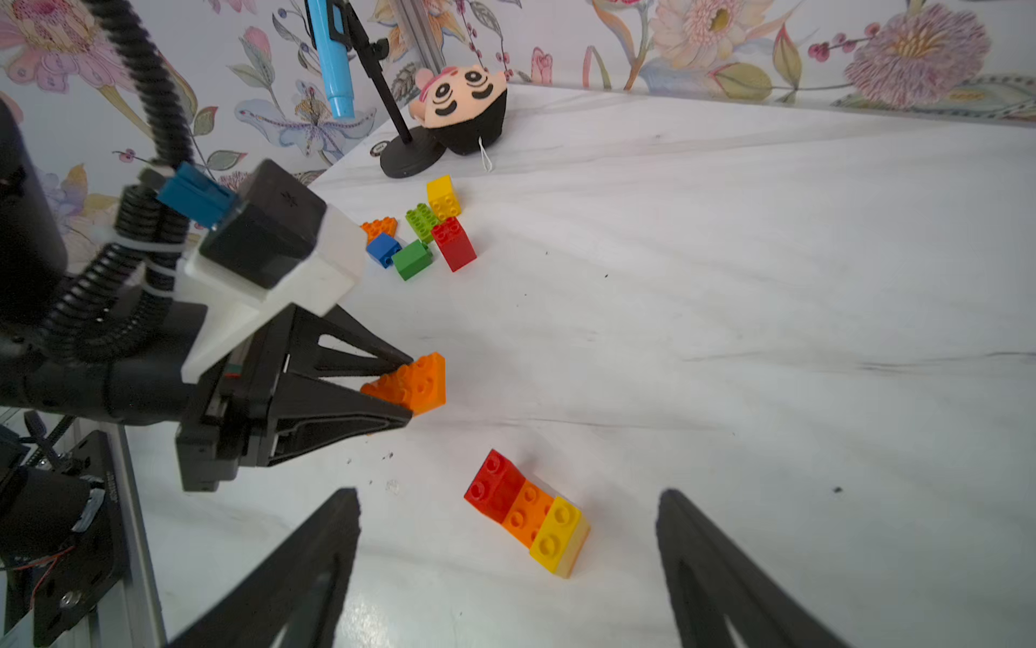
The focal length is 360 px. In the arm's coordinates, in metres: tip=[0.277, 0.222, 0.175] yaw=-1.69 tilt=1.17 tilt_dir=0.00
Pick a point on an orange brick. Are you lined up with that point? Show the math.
Orange brick: at (530, 507)
Going straight down, the gripper lands at: (583, 583)
Gap right in the picture ≈ -0.021 m
Gap up in the picture ≈ 0.030 m
Picture right, in the arm's axes = (cos(yaw), sin(yaw)) = (cos(-1.69), sin(-1.69)) = (-0.119, -0.993)
Picture up, in the arm's axes = (-sin(yaw), cos(yaw)) = (0.993, -0.119)
Move = gap right * picture right + gap up * picture up = -0.021 * (-0.119, -0.993) + 0.030 * (0.993, -0.119) = (0.032, 0.017) m
New position = tip + move = (0.277, 0.222) + (0.032, 0.017) = (0.309, 0.239) m
Length of the move = sqrt(0.032^2 + 0.017^2) = 0.036 m
Lined up (within 0.02 m)? 0.036 >= 0.02, so no
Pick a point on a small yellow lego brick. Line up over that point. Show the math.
Small yellow lego brick: at (563, 534)
Going straight down, the gripper lands at: (583, 583)
Gap right in the picture ≈ -0.003 m
Gap up in the picture ≈ 0.016 m
Picture right, in the arm's axes = (cos(yaw), sin(yaw)) = (cos(-1.69), sin(-1.69)) = (-0.119, -0.993)
Picture up, in the arm's axes = (-sin(yaw), cos(yaw)) = (0.993, -0.119)
Move = gap right * picture right + gap up * picture up = -0.003 * (-0.119, -0.993) + 0.016 * (0.993, -0.119) = (0.016, 0.001) m
New position = tip + move = (0.277, 0.222) + (0.016, 0.001) = (0.293, 0.223) m
Length of the move = sqrt(0.016^2 + 0.001^2) = 0.016 m
Lined up before moving (within 0.02 m)? 0.016 < 0.02, so yes
